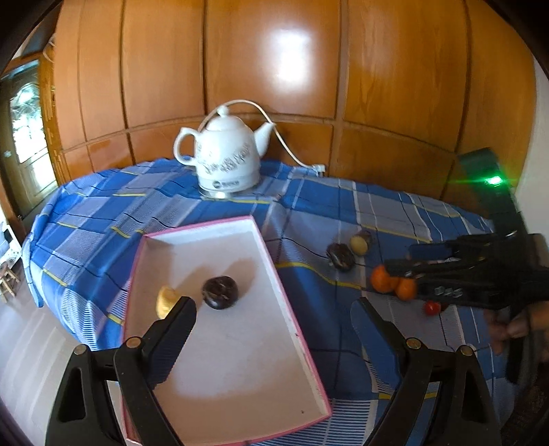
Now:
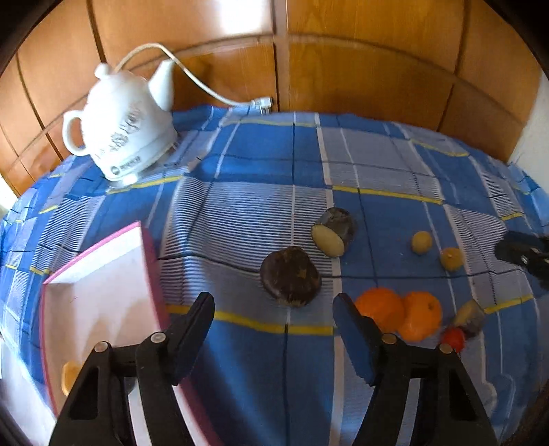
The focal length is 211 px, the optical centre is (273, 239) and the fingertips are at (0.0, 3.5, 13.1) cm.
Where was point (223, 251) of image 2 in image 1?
[303, 242]
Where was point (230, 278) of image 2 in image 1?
[310, 255]
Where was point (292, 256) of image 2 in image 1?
[343, 246]
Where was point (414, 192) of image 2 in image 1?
[411, 234]
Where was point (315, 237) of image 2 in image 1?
[352, 243]
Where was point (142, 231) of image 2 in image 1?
[254, 222]
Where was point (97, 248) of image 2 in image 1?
[207, 225]
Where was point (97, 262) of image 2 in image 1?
[206, 234]
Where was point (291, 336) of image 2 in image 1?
[338, 286]
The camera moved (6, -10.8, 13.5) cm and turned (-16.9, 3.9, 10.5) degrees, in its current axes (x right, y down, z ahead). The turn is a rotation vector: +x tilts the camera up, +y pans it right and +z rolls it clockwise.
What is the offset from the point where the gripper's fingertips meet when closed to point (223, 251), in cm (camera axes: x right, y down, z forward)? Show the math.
In image 1: (303, 242)
Lens distortion: small
With the camera's turn undone = (303, 242) rotated by (16.9, -3.9, -10.5) degrees = (284, 174)
Parallax in y = 174 − 251 = -77 px
Pixels from centre = 174 − 239 = -65 px
Depth = (focal length × move down − pixels from centre × move ahead) / parallax = (211 × (-10.8) − (-65) × 13.5) / (-77) = (-2278.8 − (-877.5)) / (-77) = -1401.3 / (-77) = 18.2 cm
Right of the camera = (x − centre x) × depth / focal length = (223 − 273) × 18.2 / 211 = -4.3 cm
Down from the camera = (y − centre y) × depth / focal length = (251 − 239) × 18.2 / 211 = 1.0 cm
From the fingertips = (right, down, depth) − fingertips = (-4.3, 1.0, 18.2) − (0.0, 3.5, 13.1) = (-4.3, -2.5, 5.1) cm
Would closing now pinch that exact spot? no
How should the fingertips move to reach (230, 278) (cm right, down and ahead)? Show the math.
In image 1: (310, 255)
Lens distortion: small
With the camera's turn undone = (310, 255) rotated by (16.9, -3.9, -10.5) degrees = (293, 187)
Parallax in y = 187 − 278 = -91 px
Pixels from centre = 187 − 239 = -52 px
Depth = (focal length × move down − pixels from centre × move ahead) / parallax = (211 × (-10.8) − (-52) × 13.5) / (-91) = (-2278.8 − (-702)) / (-91) = -1576.8 / (-91) = 17.3 cm
Right of the camera = (x − centre x) × depth / focal length = (230 − 273) × 17.3 / 211 = -3.5 cm
Down from the camera = (y − centre y) × depth / focal length = (278 − 239) × 17.3 / 211 = 3.2 cm
From the fingertips = (right, down, depth) − fingertips = (-3.5, 3.2, 17.3) − (0.0, 3.5, 13.1) = (-3.5, -0.3, 4.2) cm
Would closing now pinch that exact spot? no
